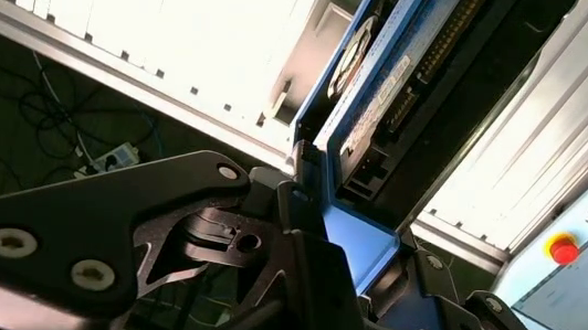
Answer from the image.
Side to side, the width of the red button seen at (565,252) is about 3.2 centimeters.
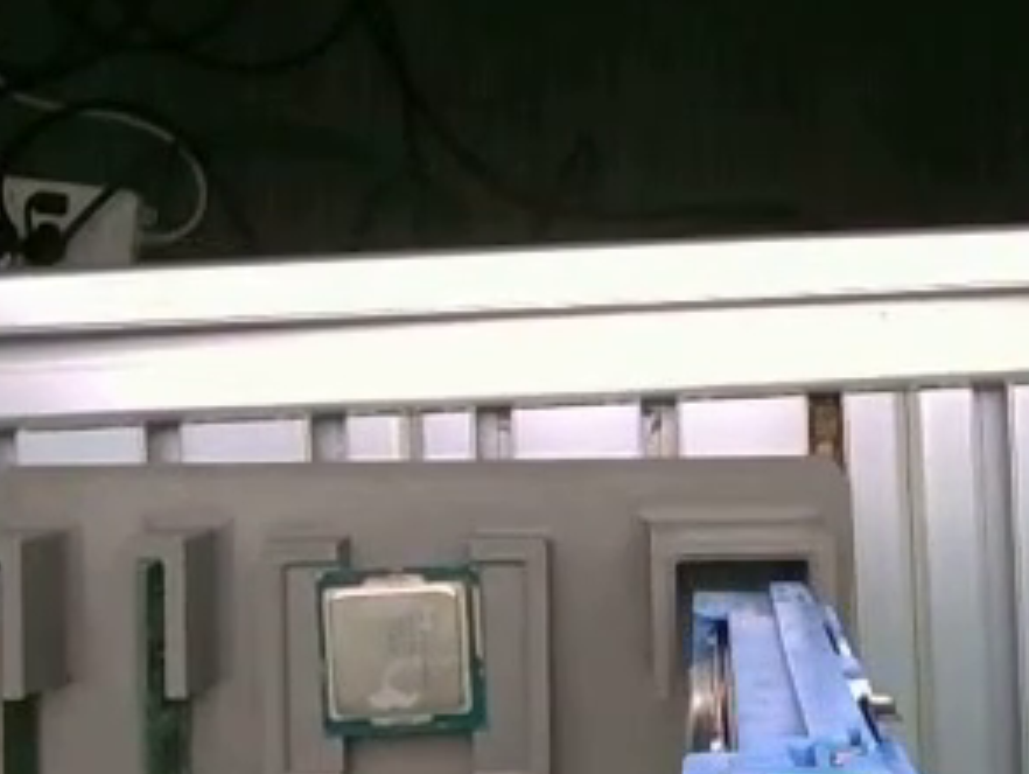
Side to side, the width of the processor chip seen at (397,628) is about 3.5 centimeters.
